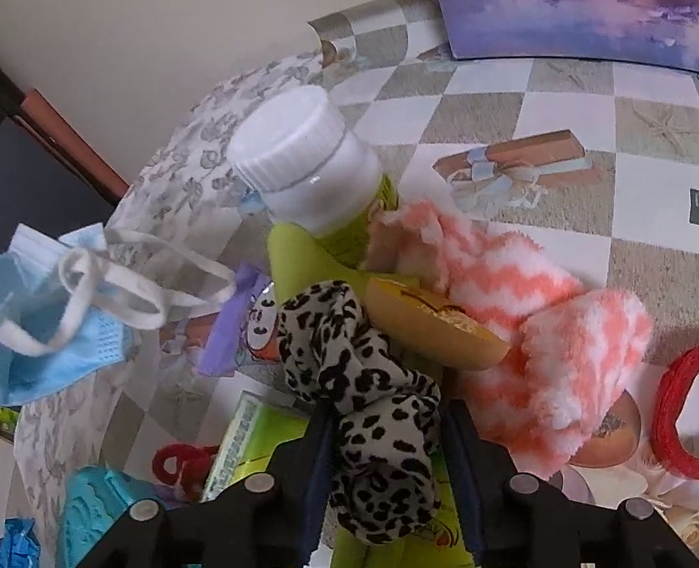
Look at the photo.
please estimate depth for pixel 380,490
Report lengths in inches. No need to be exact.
About 4 inches.
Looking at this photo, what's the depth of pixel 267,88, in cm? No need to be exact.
About 46 centimetres.
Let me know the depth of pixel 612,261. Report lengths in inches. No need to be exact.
About 6 inches.
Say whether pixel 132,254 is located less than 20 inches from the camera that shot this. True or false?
True.
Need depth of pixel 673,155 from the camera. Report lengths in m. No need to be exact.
About 0.16 metres.
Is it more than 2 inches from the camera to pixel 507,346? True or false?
True.
